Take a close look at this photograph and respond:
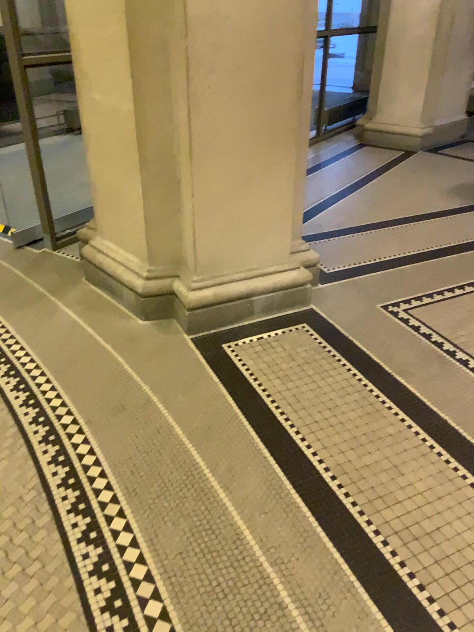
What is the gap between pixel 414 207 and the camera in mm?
4293

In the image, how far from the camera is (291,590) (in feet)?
4.84

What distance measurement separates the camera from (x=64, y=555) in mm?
1562

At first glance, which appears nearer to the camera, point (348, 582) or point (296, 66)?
point (348, 582)

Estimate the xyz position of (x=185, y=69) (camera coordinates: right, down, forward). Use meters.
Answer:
(-0.21, -1.00, 2.18)

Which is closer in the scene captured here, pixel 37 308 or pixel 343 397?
pixel 343 397

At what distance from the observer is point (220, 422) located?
206 cm

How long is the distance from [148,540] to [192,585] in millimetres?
207

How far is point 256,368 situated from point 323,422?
0.44m

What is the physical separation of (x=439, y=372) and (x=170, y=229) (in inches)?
57.0

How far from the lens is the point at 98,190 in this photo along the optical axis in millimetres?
2836

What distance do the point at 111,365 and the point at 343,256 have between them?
1.76 metres

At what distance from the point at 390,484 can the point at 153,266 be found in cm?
154

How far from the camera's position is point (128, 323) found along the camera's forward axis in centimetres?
270

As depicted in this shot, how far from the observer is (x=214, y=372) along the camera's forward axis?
2.34 m

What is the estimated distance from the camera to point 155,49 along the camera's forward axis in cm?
219

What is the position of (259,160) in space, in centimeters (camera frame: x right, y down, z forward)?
(11, -69, 244)

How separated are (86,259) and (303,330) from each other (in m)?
1.38

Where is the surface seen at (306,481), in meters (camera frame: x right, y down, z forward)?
(0.24, 0.60, 1.81)

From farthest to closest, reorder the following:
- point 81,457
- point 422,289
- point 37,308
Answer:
point 422,289
point 37,308
point 81,457

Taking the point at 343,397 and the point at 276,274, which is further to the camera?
the point at 276,274

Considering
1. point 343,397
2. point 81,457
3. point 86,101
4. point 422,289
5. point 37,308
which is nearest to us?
point 81,457

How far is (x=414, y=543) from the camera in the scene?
1.61 metres
